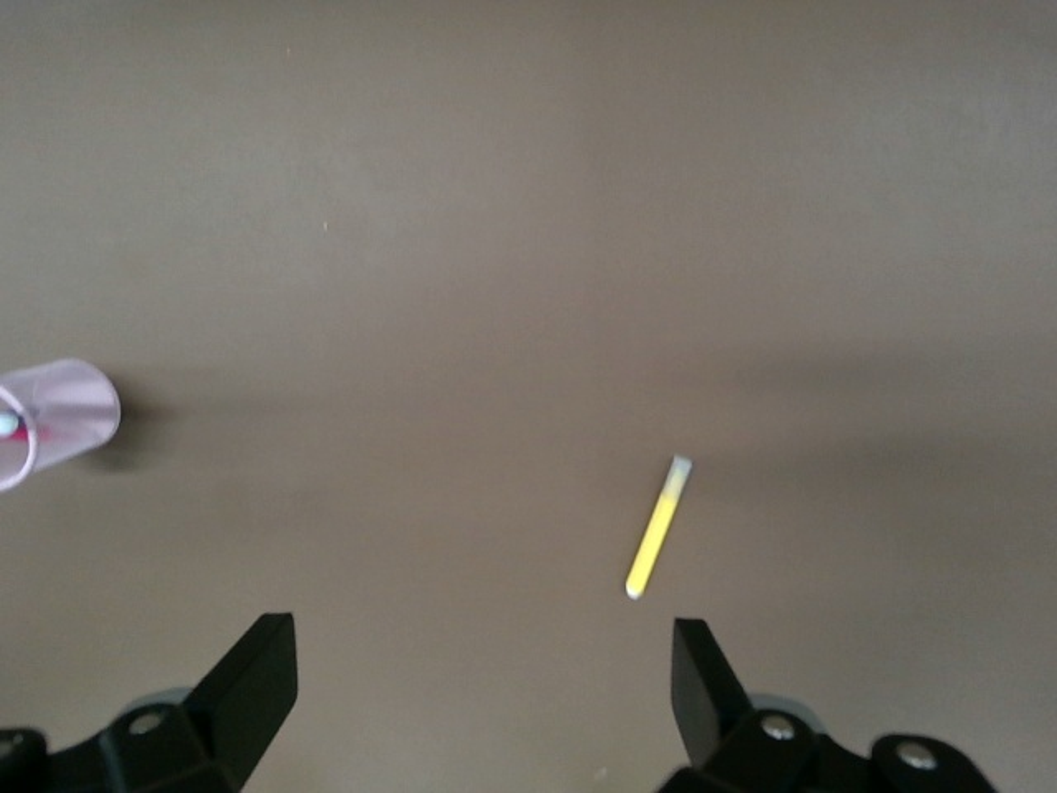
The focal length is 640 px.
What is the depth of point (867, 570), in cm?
55.2
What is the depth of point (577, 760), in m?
0.620
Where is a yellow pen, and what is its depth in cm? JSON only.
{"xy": [663, 516], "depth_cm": 55.3}
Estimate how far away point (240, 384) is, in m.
0.565
